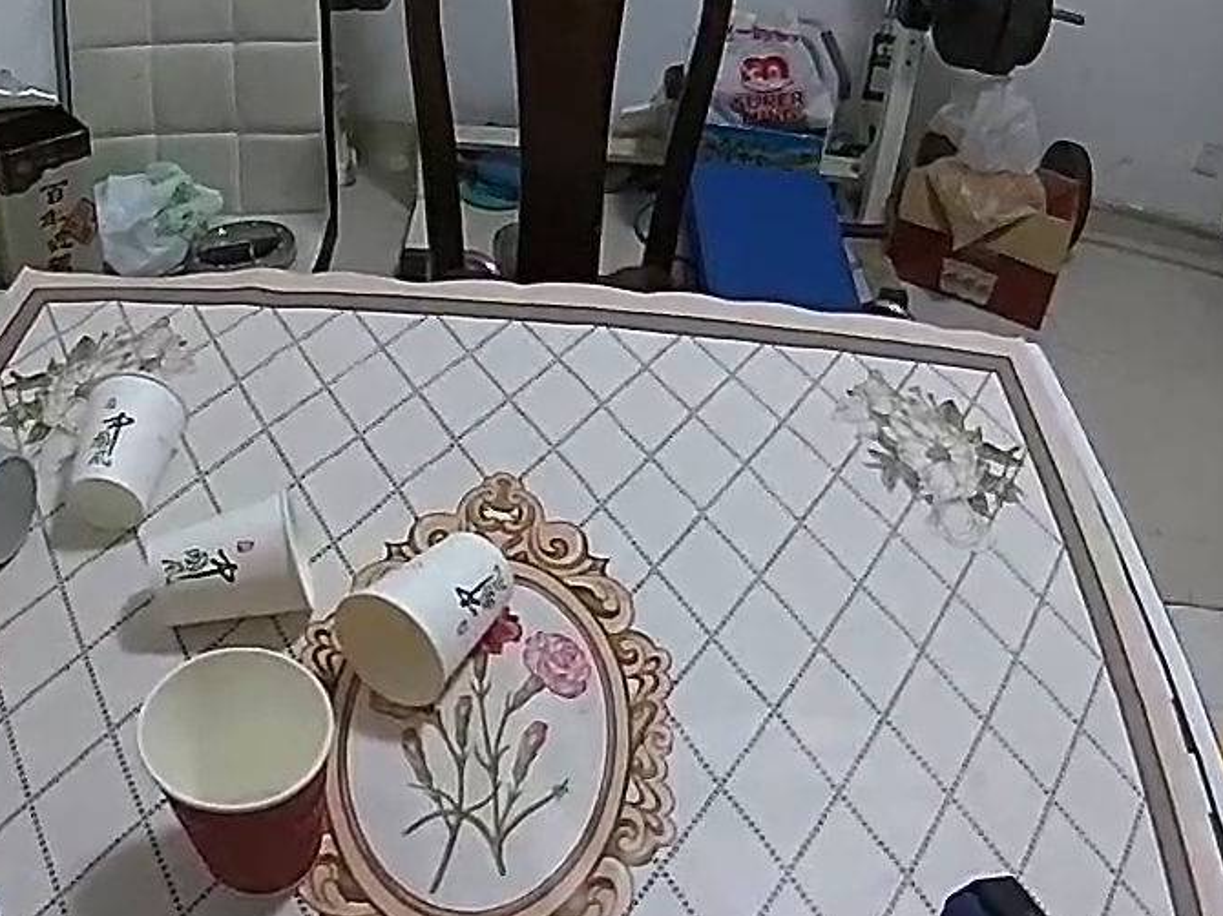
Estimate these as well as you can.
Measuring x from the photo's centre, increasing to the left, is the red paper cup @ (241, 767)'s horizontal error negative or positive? positive
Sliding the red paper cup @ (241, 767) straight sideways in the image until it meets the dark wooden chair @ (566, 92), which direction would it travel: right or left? right
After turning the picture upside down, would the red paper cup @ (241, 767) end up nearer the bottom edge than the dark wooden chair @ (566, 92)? no
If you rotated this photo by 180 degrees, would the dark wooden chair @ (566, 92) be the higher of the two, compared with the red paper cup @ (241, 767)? no
